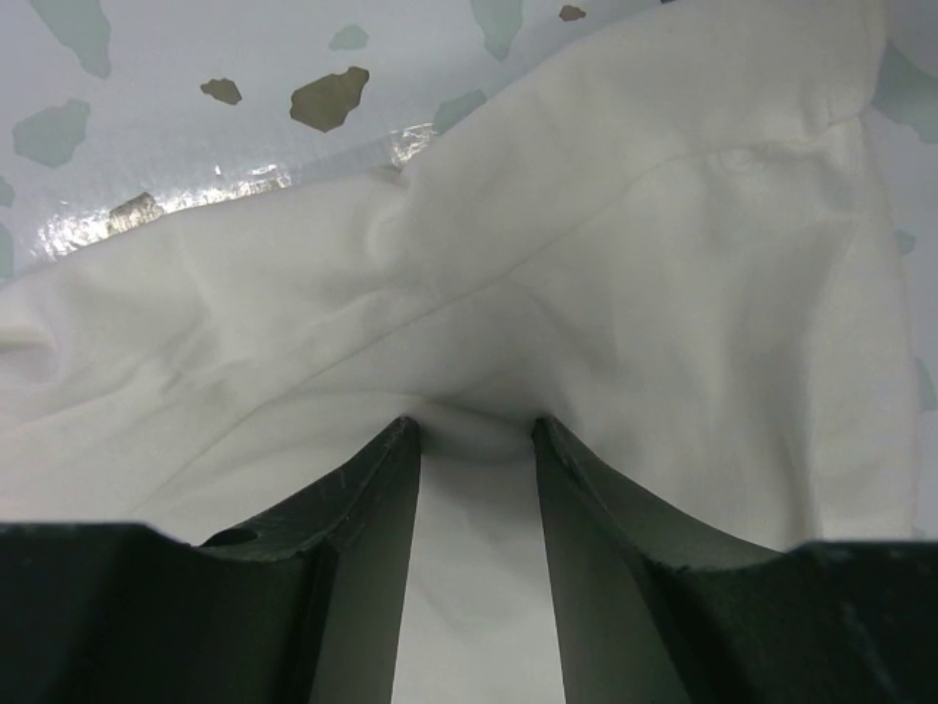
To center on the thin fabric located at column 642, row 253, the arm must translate right.
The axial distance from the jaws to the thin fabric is 2cm.
